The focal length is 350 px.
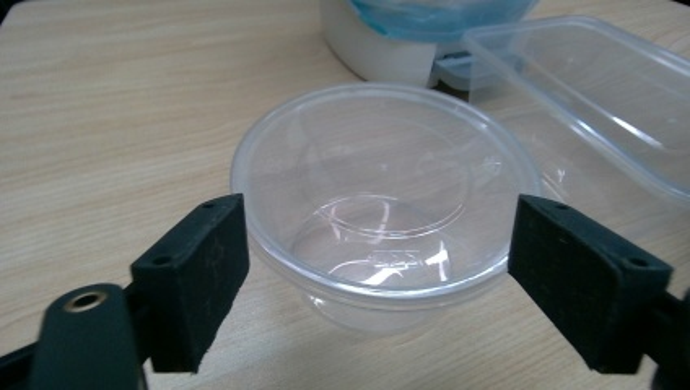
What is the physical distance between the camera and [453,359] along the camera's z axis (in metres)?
0.15

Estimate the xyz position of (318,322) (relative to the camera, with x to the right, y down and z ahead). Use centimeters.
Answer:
(-1.2, 5.8, 16.0)

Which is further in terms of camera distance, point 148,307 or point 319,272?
point 319,272

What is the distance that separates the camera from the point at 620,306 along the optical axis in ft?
0.21

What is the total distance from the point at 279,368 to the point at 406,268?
74 millimetres

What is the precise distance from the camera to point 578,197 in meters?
0.22

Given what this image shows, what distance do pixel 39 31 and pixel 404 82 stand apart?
1.234ft

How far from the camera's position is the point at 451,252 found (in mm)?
177

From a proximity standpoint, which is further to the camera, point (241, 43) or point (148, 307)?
point (241, 43)

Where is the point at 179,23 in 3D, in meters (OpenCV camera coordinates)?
(-0.181, -0.190, 0.387)

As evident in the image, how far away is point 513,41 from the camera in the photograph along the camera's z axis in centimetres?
25.2

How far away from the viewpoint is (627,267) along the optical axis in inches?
2.41

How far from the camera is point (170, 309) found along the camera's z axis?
66 millimetres

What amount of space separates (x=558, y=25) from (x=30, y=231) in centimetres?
36.4

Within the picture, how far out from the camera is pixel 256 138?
143 millimetres

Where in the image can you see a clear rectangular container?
(586, 98)

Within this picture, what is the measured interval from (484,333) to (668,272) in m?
0.11

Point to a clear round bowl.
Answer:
(383, 202)

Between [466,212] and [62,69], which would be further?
[62,69]
